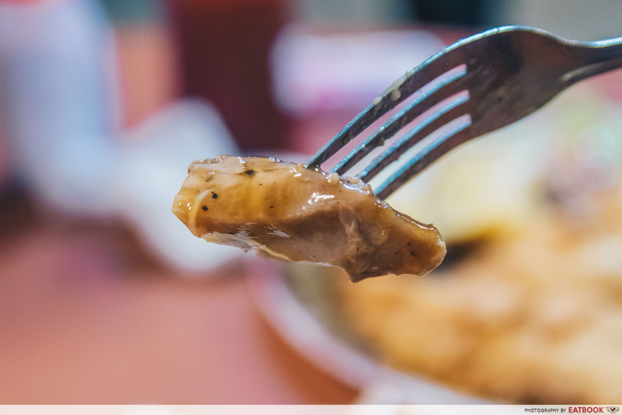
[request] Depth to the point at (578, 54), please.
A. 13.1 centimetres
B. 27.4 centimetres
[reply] A
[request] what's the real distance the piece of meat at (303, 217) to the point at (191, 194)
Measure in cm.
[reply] 2.0 centimetres
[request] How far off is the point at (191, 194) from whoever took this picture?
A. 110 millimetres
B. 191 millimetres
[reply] A
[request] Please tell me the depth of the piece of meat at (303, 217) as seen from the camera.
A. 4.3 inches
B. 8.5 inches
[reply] A
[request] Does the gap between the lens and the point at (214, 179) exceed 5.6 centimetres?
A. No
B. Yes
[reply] B
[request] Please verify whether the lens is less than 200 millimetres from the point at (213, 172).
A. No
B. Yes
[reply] B
